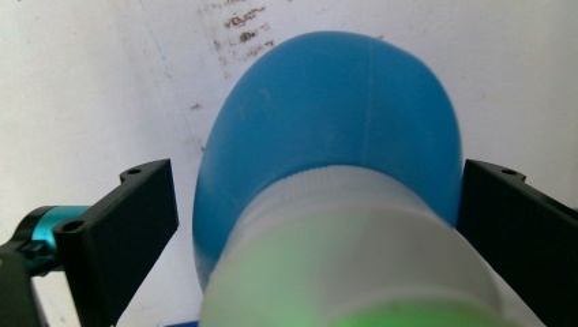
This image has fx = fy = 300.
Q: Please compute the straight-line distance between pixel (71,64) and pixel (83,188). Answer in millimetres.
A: My estimate is 94 mm.
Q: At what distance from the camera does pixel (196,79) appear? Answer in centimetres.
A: About 20.8 cm from the camera.
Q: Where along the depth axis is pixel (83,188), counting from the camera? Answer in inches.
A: Approximately 9.2 in.
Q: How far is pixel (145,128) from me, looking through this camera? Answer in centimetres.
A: It's about 21.9 cm away.
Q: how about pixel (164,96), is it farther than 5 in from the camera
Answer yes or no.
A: yes
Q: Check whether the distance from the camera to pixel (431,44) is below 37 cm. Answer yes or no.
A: yes
